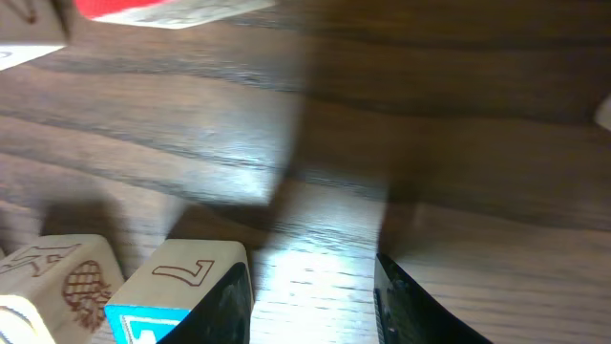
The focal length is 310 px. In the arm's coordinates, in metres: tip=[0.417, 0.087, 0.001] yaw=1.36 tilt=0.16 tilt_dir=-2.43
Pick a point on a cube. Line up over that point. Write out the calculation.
Cube: pixel (60, 275)
Where the gripper would land: (305, 263)
Offset right in the image ≈ -0.073 m
Offset up in the image ≈ 0.003 m
Image right, in the arm's axes = (cos(yaw), sin(yaw)) = (cos(1.36), sin(1.36)) = (0.209, 0.978)
Image up, in the arm's axes = (-sin(yaw), cos(yaw)) = (-0.978, 0.209)
Move = offset right · image right + offset up · image up = -0.073 · (0.209, 0.978) + 0.003 · (-0.978, 0.209) = (-0.018, -0.071) m
Goal = tip + move = (0.417, 0.087) + (-0.018, -0.071) = (0.399, 0.016) m
Distance to move = √((-0.018)² + (-0.071)²) = 0.073 m
Lined up to begin with (within 0.02 m)? 0.073 ≥ 0.02, so no
